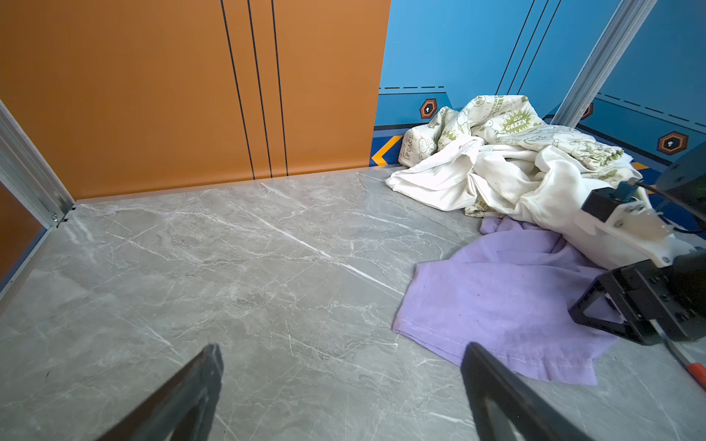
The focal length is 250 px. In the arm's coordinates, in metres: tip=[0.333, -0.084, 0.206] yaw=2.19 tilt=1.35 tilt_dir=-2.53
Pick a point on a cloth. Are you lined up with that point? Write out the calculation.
Cloth: at (496, 296)
Going straight down, the gripper lands: below the picture
Gap right in the picture ≈ 0.231 m
Gap up in the picture ≈ 0.162 m
Picture right, in the arm's axes = (cos(yaw), sin(yaw)) = (cos(2.19), sin(2.19)) = (-0.580, 0.814)
Picture up, in the arm's axes = (-sin(yaw), cos(yaw)) = (-0.814, -0.580)
Move = gap right * picture right + gap up * picture up = 0.231 * (-0.580, 0.814) + 0.162 * (-0.814, -0.580) = (-0.266, 0.094) m
Target = tip + move = (0.333, -0.084) + (-0.266, 0.094) = (0.067, 0.010) m
Distance to move = sqrt((-0.266)^2 + 0.094^2) = 0.282 m
Lined up (within 0.02 m)? 0.282 >= 0.02, so no
